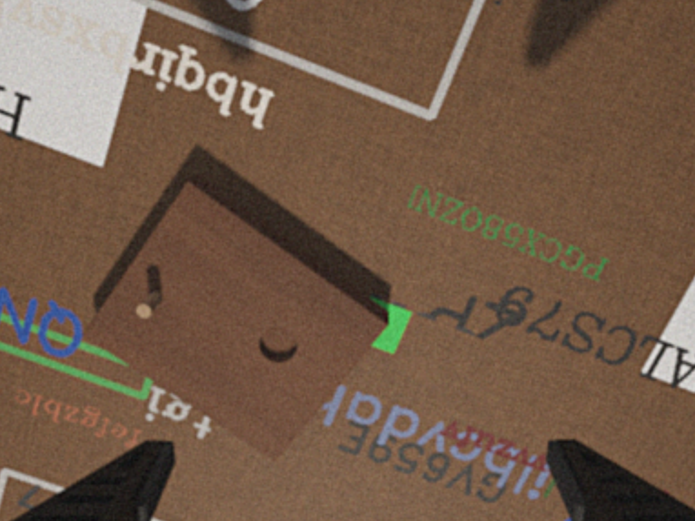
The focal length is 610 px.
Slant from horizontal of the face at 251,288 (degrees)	0
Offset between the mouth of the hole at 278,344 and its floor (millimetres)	4
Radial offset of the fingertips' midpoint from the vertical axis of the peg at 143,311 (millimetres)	76
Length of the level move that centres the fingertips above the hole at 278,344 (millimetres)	35
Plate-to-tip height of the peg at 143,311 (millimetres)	12
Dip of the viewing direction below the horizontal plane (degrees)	72
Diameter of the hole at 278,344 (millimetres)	14
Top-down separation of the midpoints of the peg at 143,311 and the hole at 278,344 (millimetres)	47
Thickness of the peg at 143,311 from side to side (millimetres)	5
